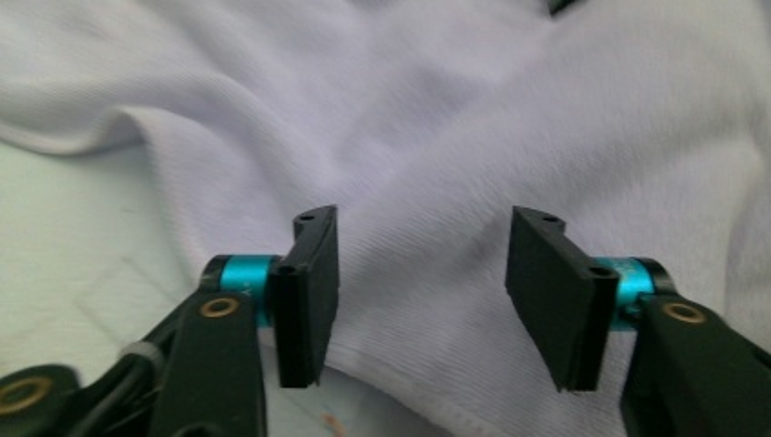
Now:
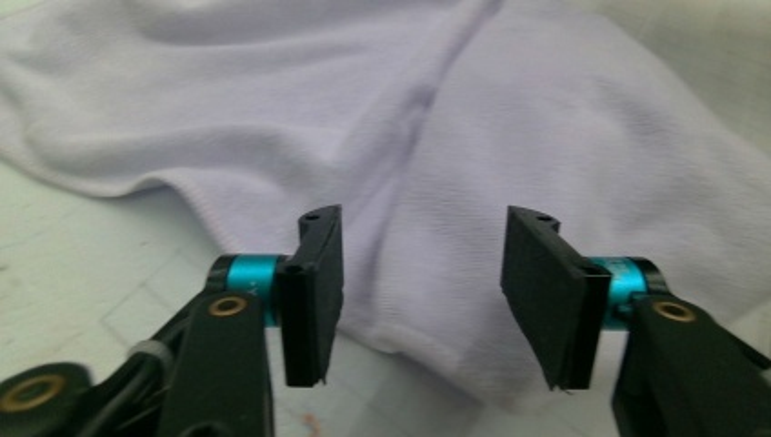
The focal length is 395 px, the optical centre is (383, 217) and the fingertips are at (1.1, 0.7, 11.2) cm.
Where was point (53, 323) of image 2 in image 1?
[18, 304]
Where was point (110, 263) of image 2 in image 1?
[83, 233]
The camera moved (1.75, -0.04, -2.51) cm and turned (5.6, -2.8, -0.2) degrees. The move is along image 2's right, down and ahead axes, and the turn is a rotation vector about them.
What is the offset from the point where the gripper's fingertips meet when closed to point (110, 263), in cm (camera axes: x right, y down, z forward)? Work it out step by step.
In image 1: (83, 233)
Lens distortion: small
Without the rotation = (83, 233) rotated by (-5.6, 2.8, 0.2) degrees = (110, 270)
Disparity in y = 270 - 263 = 7 px, too small to triangulate
Depth by eye ≈ 17.3 cm
Right of the camera = (x - centre x) · depth / focal length = (110 - 383) · 17.3 / 395 = -12.0 cm
Down from the camera = (y - centre y) · depth / focal length = (263 - 217) · 17.3 / 395 = 2.0 cm
From the fingertips = (right, down, depth) - fingertips = (-12.0, 2.0, 17.3) - (1.1, 0.7, 11.2) = (-13.1, 1.3, 6.1) cm
Between the fingers? no
